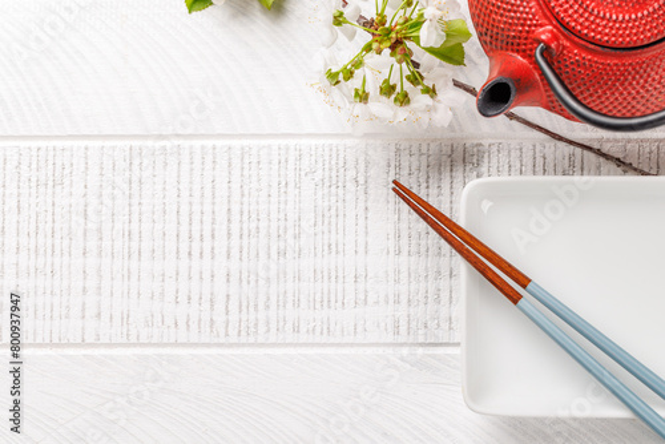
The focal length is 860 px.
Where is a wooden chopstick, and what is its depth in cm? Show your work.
Pixel: (470, 239)
Edge pixels: (393, 181), (528, 283)
Size in pixels = √((528 - 393)² + (283 - 181)²) = 169 px
Physical size ≈ 9.1 cm
Distance = focal length × physical size / size in pixels = 860 × 9.1 / 169 = 46.3 cm
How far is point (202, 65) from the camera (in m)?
0.505
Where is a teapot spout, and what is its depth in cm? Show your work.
Pixel: (508, 85)
Edge pixels: (479, 112), (531, 65)
Size in pixels = √((531 - 479)² + (112 - 65)²) = 70 px
Physical size ≈ 3.3 cm
Distance = focal length × physical size / size in pixels = 860 × 3.3 / 70 = 40.5 cm
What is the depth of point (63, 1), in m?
0.507
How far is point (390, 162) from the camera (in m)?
0.500
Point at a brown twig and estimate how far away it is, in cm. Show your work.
Pixel: (559, 137)
Edge pixels: (452, 81), (655, 174)
Size in pixels = √((655 - 452)² + (174 - 81)²) = 223 px
Physical size ≈ 12.6 cm
Distance = focal length × physical size / size in pixels = 860 × 12.6 / 223 = 48.6 cm
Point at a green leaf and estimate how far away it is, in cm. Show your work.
Pixel: (450, 43)
Edge pixels: (414, 40), (466, 41)
Size in pixels = √((466 - 414)² + (41 - 40)²) = 52 px
Physical size ≈ 2.7 cm
Distance = focal length × physical size / size in pixels = 860 × 2.7 / 52 = 44.7 cm
